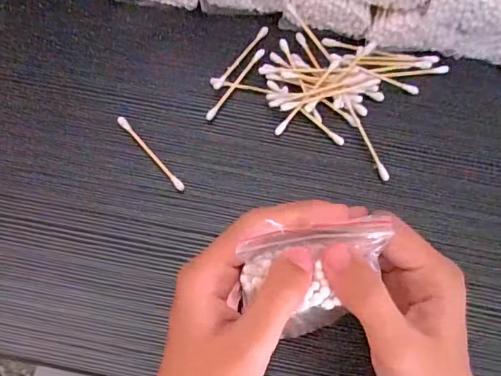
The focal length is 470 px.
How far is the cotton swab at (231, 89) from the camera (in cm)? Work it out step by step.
Edge pixels: (263, 48), (206, 120)
Real size ≈ 6.4 cm
Size in pixels = √((263 - 206)² + (120 - 48)²) = 92 px
Depth = focal length × real size / size in pixels = 470 × 6.4 / 92 = 32.7 cm
